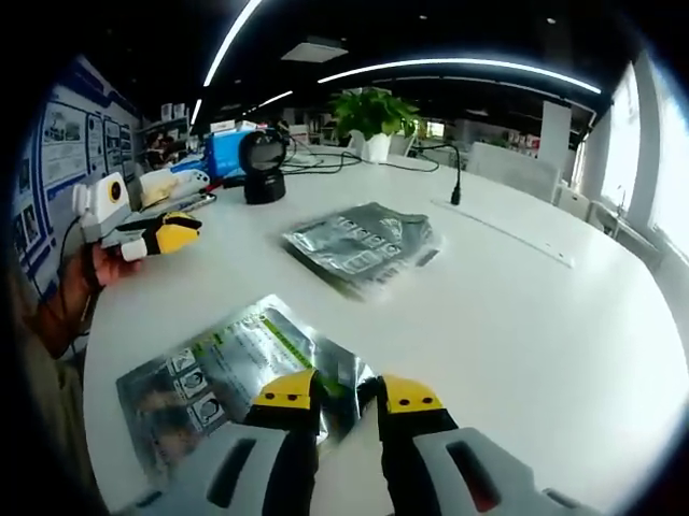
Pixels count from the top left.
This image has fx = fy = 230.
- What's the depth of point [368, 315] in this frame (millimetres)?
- Estimated at 167 mm.
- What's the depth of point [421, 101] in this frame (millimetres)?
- Estimated at 4180 mm.
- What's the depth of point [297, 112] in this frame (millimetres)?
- Estimated at 4660 mm.
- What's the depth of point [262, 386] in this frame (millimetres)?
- Estimated at 111 mm.
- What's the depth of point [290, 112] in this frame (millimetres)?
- Estimated at 4647 mm.
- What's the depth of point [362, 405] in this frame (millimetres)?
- Estimated at 108 mm.
